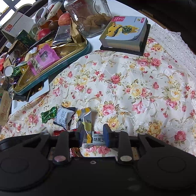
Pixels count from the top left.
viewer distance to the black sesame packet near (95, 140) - 20 cm
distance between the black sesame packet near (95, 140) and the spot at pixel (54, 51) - 27 cm
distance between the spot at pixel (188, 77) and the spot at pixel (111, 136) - 23 cm
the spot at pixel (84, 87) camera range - 27 cm
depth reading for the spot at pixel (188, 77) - 19 cm
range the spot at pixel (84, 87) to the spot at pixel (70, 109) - 6 cm
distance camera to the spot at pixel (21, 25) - 42 cm
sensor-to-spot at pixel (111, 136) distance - 9 cm
